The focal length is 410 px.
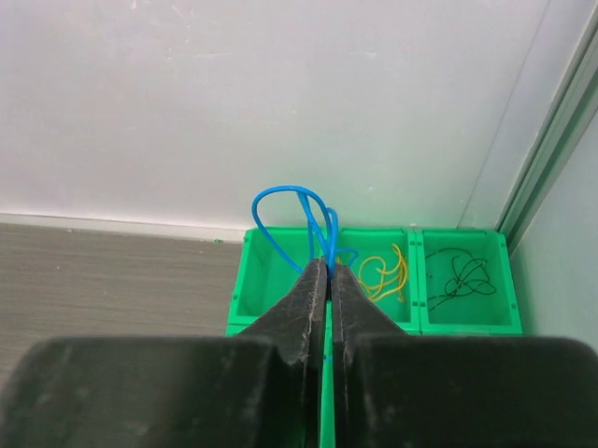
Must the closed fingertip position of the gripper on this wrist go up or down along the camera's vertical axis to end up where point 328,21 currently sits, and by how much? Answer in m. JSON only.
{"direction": "up", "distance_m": 0.206}

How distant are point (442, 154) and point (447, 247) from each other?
180 millimetres

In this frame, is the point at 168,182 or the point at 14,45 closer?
the point at 14,45

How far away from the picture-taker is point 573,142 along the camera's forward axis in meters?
0.395

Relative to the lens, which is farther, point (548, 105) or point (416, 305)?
point (416, 305)

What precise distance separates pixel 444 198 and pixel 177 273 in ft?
1.423

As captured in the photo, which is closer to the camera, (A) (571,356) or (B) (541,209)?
(A) (571,356)

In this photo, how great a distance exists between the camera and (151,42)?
0.435m

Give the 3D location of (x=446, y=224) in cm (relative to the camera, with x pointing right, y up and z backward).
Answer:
(22.3, -0.1, -59.5)

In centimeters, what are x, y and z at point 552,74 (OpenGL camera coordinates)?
(24.6, 14.6, -36.9)

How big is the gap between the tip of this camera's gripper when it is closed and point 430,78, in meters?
0.326

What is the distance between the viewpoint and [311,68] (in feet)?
1.380

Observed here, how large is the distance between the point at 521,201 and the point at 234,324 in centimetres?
40.3

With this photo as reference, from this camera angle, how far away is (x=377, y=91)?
427 mm

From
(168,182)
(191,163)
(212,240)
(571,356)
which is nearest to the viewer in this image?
(571,356)

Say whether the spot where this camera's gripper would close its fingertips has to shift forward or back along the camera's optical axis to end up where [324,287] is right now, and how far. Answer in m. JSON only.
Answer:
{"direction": "back", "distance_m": 0.033}

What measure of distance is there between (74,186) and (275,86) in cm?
42.7

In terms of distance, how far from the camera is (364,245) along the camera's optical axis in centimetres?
62.2

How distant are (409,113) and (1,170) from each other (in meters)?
0.653

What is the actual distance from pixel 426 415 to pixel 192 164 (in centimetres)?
58.8

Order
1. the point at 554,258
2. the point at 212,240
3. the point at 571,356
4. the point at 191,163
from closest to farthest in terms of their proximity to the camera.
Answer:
the point at 571,356 < the point at 554,258 < the point at 191,163 < the point at 212,240

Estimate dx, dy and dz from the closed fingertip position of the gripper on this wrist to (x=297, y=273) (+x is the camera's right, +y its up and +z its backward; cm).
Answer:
(-1.2, -6.1, -48.5)

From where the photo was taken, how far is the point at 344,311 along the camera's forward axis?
0.096 meters

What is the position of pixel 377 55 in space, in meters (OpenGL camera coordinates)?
(0.077, 0.167, -0.393)

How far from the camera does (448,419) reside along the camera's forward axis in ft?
0.097

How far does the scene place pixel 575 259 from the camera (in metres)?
0.383

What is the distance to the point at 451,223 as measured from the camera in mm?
589
